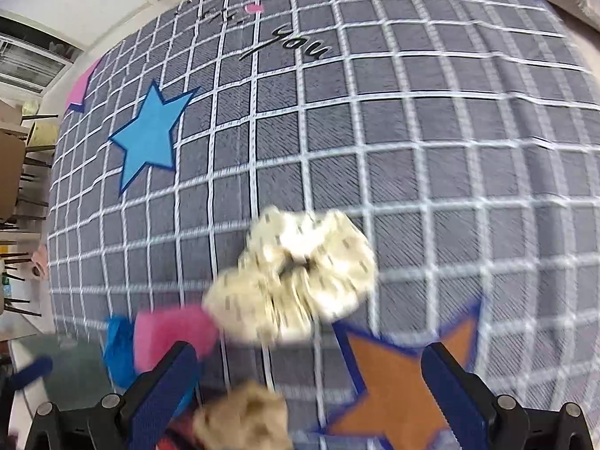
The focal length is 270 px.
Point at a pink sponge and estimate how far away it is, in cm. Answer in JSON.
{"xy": [156, 331], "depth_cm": 14.4}
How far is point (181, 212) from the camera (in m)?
0.212
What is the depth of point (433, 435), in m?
0.163
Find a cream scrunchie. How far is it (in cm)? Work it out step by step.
Position in the image: (303, 267)
Endpoints: (244, 342), (345, 215)
Span in the image = sqrt((345 - 244)^2 + (342 - 215)^2) = 162 px
Physical span: about 10.1 cm
Depth = focal length * physical span / span in the image = 270 * 10.1 / 162 = 16.8 cm
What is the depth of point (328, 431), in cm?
18.5
